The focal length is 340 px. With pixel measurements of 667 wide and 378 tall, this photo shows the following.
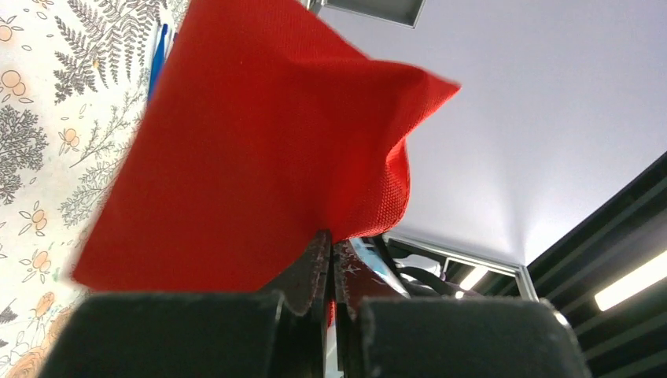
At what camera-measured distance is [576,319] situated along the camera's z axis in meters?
2.327

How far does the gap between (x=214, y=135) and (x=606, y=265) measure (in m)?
2.922

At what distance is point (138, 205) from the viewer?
14.7 centimetres

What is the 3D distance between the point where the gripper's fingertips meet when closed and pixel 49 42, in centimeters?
21.6

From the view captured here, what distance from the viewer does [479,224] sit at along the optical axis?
1.016 metres

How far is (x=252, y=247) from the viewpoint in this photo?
5.48 inches

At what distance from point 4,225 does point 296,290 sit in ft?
0.782

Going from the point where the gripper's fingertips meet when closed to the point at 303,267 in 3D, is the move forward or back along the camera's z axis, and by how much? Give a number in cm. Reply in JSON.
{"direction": "back", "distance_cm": 5.2}

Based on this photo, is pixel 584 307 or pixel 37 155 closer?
pixel 37 155

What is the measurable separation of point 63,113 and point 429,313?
0.290m

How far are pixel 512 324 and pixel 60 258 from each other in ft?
1.109

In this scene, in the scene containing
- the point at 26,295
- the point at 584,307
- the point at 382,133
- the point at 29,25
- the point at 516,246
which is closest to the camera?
the point at 382,133

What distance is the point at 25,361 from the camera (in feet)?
0.863

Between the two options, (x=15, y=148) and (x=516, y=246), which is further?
(x=516, y=246)

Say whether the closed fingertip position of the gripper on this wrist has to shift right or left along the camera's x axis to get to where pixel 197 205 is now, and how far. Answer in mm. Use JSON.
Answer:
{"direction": "left", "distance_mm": 57}

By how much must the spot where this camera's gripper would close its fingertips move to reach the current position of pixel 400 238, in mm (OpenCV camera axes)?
(213, 128, 938)

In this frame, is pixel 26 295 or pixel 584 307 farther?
pixel 584 307

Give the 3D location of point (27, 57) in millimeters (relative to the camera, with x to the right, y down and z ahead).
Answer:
(-180, -79, 197)

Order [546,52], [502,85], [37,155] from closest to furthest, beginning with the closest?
1. [37,155]
2. [546,52]
3. [502,85]

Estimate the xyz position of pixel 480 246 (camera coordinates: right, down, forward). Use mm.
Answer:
(465, 171, 1079)

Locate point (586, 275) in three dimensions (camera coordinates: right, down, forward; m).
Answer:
(1.789, 0.588, 2.381)

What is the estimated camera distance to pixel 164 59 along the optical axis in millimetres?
343

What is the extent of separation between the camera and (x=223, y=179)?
14.4 centimetres

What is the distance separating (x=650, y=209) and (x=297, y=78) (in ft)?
9.494

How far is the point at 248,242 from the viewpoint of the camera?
5.51 inches

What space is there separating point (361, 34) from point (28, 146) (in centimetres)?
61.6

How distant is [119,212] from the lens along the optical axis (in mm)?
148
